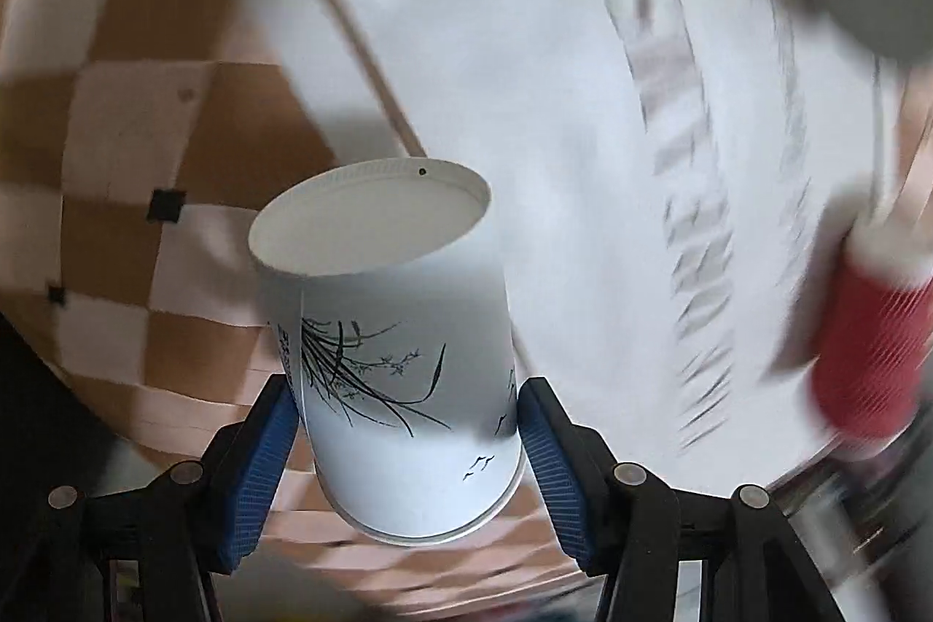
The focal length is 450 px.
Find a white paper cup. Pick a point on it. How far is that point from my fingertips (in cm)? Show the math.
Where the fingertips would meet: at (410, 392), depth ≈ 12.9 cm
White paper cup: at (383, 298), depth ≈ 8.1 cm
Forward = object depth - fingertip depth = 8.1 - 12.9 = -4.8 cm
Right of the fingertips ≈ -0.5 cm
Down from the fingertips ≈ -3.1 cm
Straight-line distance = sqrt(forward^2 + right^2 + down^2) = sqrt((-4.8)^2 + (-0.5)^2 + (-3.1)^2) = 5.7 cm
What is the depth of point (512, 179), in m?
0.128
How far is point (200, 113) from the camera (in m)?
0.115
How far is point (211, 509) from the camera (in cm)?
6.6
